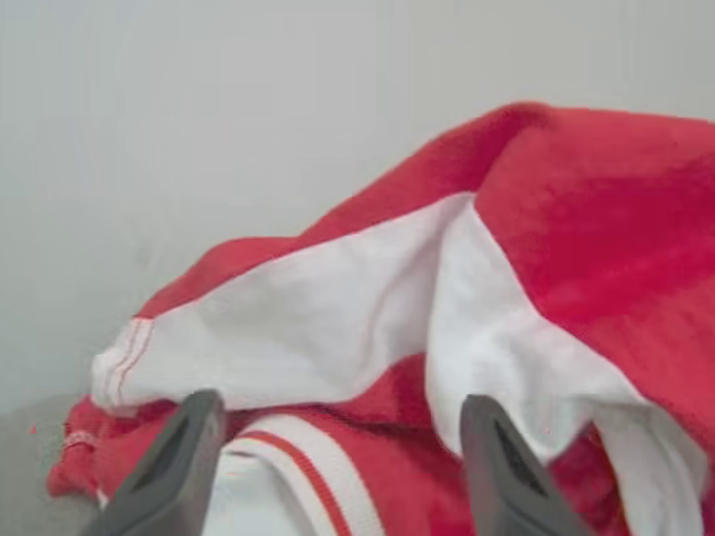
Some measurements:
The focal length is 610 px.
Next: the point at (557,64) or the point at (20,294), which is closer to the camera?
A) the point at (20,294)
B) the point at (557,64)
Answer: A)
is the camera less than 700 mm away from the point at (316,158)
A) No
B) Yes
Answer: B)
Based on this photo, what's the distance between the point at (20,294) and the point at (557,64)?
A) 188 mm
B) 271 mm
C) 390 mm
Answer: C)
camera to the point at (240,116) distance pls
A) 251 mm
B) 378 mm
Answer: B)
